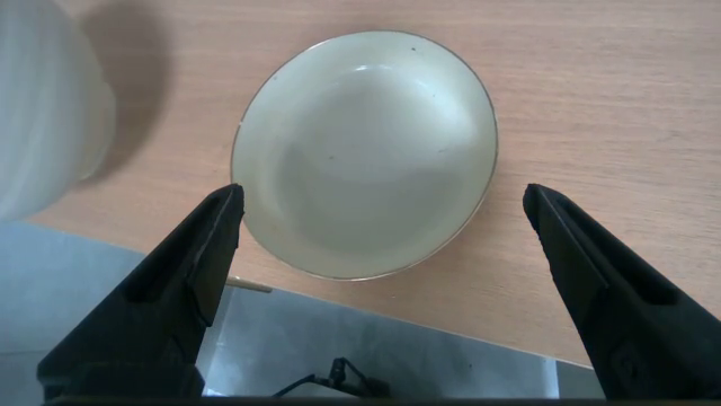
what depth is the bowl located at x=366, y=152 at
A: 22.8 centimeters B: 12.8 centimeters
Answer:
A
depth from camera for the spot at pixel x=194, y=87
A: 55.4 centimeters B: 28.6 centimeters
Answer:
B
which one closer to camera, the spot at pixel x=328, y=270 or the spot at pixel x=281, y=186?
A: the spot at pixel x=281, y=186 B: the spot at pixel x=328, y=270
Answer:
B
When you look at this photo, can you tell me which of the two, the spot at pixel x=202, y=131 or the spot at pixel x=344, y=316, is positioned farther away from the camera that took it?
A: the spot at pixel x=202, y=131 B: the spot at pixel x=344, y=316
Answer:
B
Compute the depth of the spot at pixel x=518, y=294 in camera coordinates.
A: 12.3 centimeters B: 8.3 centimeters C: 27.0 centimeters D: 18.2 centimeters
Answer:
D
